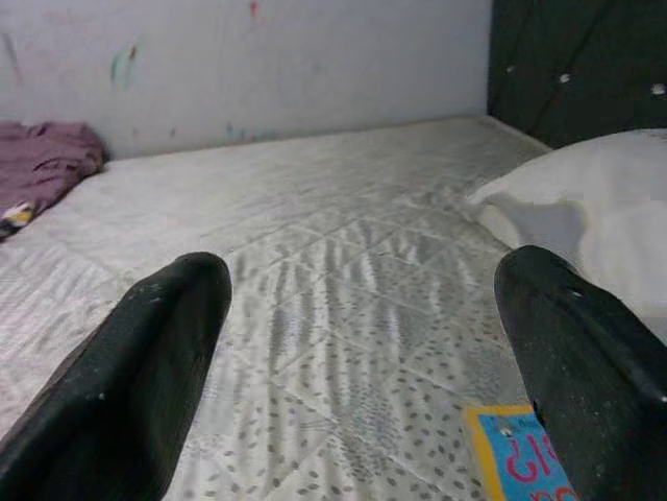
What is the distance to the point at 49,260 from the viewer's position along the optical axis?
79.1 cm

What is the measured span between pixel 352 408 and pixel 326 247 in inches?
13.15

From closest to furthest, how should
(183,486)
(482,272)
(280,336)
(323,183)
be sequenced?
(183,486), (280,336), (482,272), (323,183)

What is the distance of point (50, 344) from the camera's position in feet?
1.848

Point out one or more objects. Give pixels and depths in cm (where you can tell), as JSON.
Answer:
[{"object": "pale wall", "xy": [260, 63]}, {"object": "crumpled purple cloth", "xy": [43, 156], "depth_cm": 120.6}, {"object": "book", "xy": [521, 459], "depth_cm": 35.4}]

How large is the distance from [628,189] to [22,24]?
155.0 centimetres

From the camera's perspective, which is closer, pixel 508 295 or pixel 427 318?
pixel 508 295

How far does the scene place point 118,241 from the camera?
82.4 centimetres

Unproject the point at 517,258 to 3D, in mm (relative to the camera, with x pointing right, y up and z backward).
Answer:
(41, -2, -96)

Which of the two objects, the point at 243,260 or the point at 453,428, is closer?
the point at 453,428

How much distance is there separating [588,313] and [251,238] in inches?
28.71

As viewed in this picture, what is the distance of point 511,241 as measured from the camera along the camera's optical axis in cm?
61.3

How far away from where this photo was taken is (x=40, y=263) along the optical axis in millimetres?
782

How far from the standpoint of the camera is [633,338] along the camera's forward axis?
0.209 ft

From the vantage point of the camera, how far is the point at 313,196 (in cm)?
91.1

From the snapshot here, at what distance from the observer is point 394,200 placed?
0.850 meters

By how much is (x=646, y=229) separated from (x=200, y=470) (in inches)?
18.47

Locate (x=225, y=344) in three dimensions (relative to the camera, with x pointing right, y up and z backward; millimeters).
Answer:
(-136, -116, -520)
